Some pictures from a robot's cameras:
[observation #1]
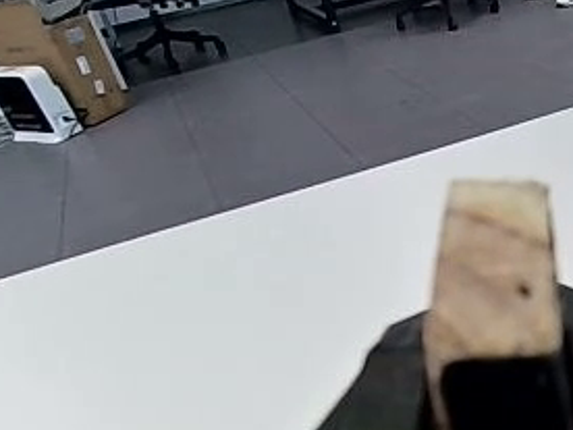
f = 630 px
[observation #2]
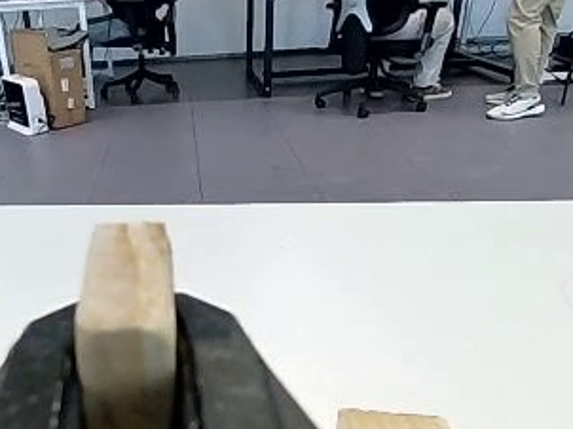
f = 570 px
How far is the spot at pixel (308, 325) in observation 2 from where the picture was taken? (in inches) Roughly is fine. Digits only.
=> 13
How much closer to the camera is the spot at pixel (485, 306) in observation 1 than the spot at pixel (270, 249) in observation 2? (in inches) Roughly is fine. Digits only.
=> 14
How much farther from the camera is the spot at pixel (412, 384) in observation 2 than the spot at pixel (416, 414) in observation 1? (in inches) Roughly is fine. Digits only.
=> 9
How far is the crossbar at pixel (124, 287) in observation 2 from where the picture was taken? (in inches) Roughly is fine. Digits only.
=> 3
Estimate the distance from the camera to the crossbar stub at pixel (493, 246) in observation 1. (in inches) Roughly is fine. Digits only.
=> 3
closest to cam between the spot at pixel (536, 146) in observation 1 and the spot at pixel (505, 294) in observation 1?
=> spot at pixel (505, 294) in observation 1
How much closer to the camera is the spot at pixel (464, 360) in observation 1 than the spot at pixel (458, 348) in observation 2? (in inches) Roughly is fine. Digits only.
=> 10
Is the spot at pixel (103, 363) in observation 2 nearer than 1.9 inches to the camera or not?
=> Nope
